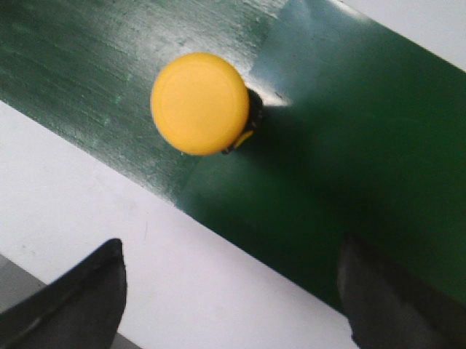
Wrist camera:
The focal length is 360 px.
how far forward along the tool axis is the yellow button relative to the finger tips Roughly 1.2 centimeters
In the wrist image, what vertical offset does the yellow button have from the end effector's pointing axis? Up by 5.1 centimeters
How far do the fingertips need to slide left or right to match up with the yellow button? Left by 1.3 centimeters
